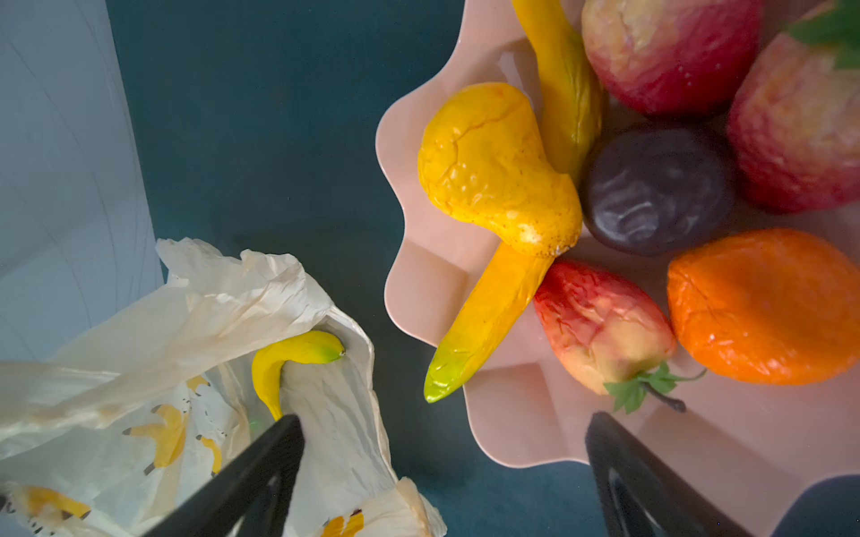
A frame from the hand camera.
**hand lined up w/ the banana at pixel <483, 326> to within 1.6 centimeters? (Y/N)**
N

**Q: how far are the fingertips from the pink dish at pixel <419, 287>? Answer in a sentence.**
The separation between the fingertips and the pink dish at pixel <419, 287> measures 10.6 centimeters.

**How far must you still advance to be level with the banana at pixel <483, 326>? Answer in a sentence.**
Along the tool axis, the banana at pixel <483, 326> sits beyond the tool tip by 6.9 centimeters.

